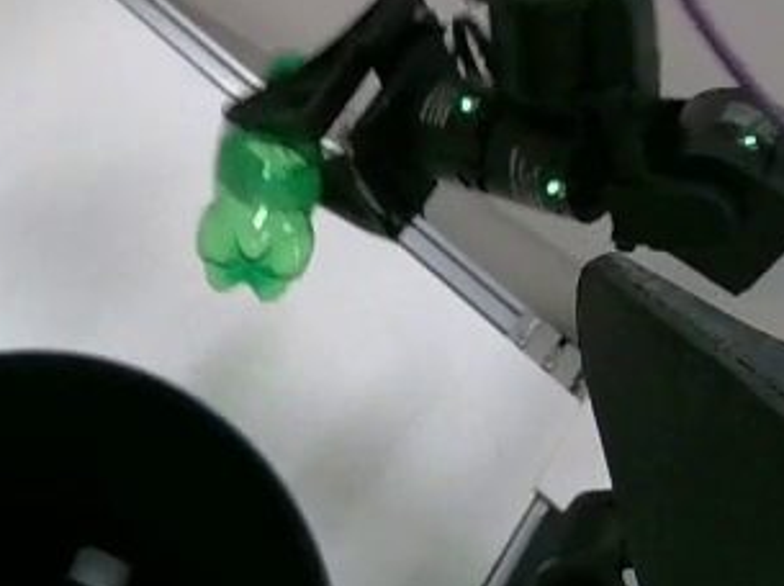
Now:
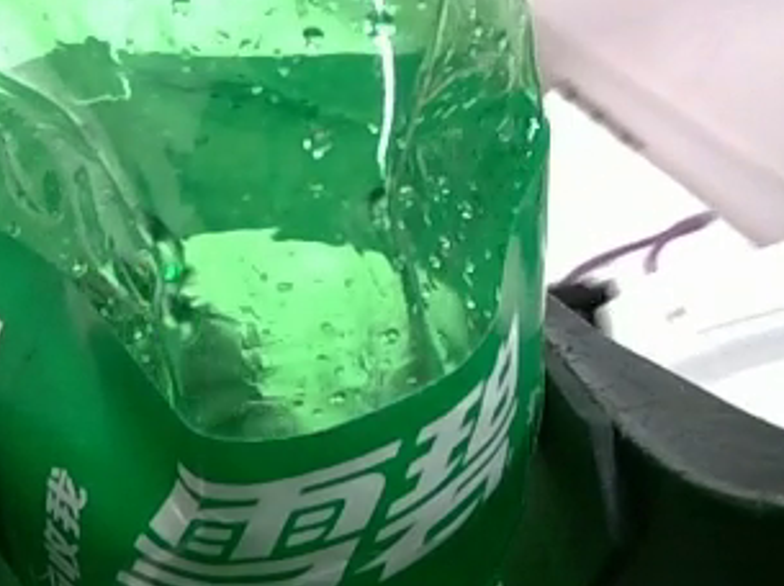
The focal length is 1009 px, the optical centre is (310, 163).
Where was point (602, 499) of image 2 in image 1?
on the gripper
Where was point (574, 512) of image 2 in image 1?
on the gripper
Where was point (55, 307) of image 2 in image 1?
moved
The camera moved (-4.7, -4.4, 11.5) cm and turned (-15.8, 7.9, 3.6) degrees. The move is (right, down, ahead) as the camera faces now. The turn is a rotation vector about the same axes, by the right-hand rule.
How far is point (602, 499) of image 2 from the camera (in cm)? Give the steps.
Same point in image 1: it moves with the camera, so can't triangulate
Depth ≈ 8.3 cm
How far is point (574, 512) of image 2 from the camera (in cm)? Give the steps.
Same point in image 1: it moves with the camera, so can't triangulate
Depth ≈ 9.3 cm
